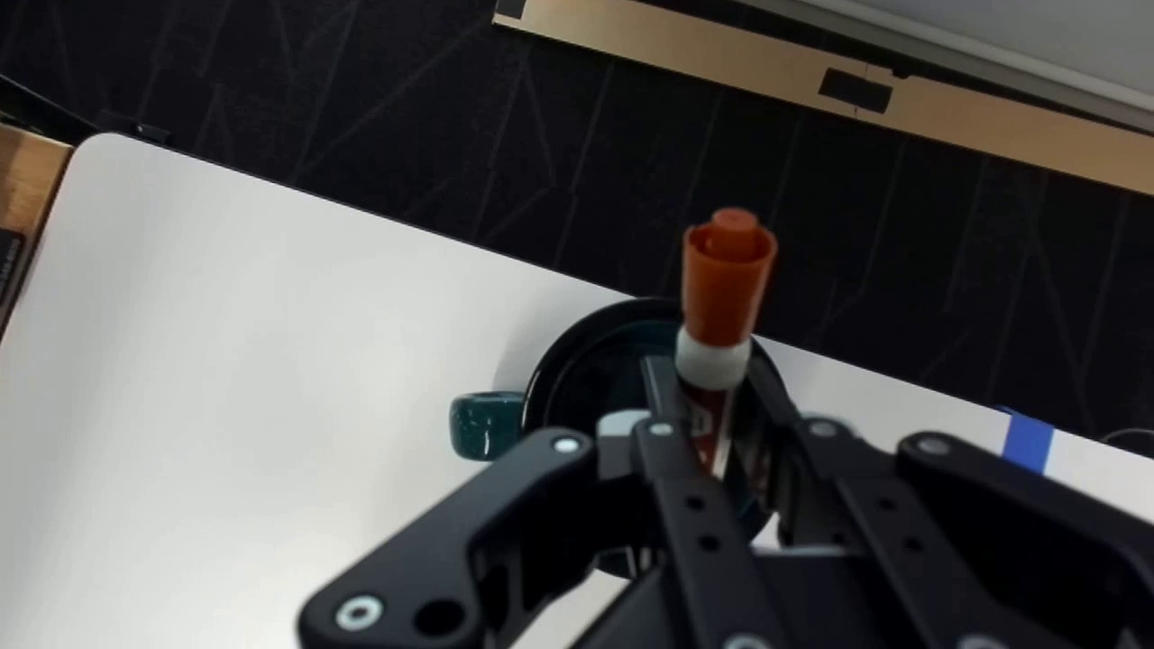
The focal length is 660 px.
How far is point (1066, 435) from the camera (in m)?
0.346
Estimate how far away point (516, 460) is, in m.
0.115
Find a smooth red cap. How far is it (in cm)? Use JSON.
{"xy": [731, 246], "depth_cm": 14.3}
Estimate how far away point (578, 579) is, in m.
0.122
